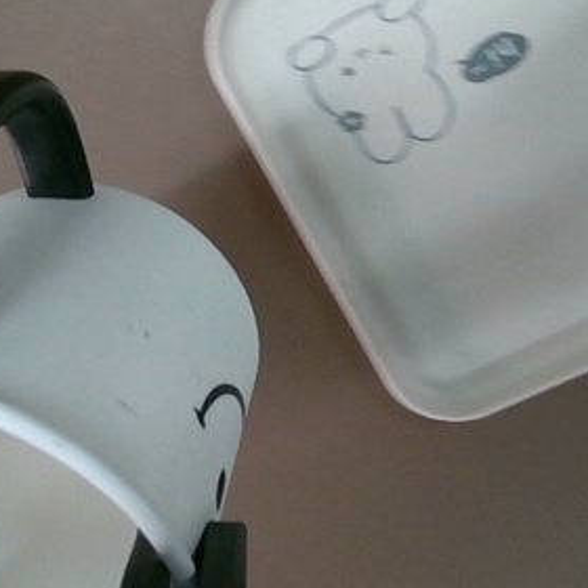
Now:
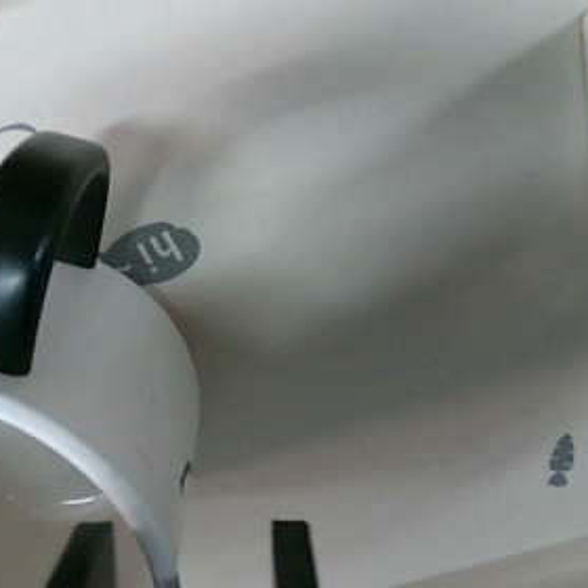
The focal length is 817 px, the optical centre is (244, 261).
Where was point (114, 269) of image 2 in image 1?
[472, 70]
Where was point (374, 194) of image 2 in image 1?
out of view
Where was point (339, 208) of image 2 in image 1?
out of view
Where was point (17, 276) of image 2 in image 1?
moved
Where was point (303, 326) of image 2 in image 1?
out of view
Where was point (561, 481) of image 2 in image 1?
out of view
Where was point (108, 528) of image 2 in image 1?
on the gripper
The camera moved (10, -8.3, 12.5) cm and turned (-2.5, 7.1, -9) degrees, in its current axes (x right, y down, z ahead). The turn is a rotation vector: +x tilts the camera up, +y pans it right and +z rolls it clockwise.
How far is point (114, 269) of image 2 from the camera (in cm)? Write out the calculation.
Match in image 1: (472, 70)
Lens distortion: small
Without the rotation = (472, 70) rotated by (2.5, -7.1, 9) degrees = (397, 68)
Shift in x = 397 − 114 = 283 px
Pixels from centre = 397 − 244 = 153 px
Depth = (focal length × move right − pixels from centre × move ahead) ÷ shift = (817 × 10 − 153 × 12.5) ÷ 283 = (8170 − 1912.5) ÷ 283 = 6257.5 ÷ 283 = 22.1 cm
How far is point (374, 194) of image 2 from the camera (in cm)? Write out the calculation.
Match in image 1: out of view, so can't triangulate
Depth ≈ 21.0 cm
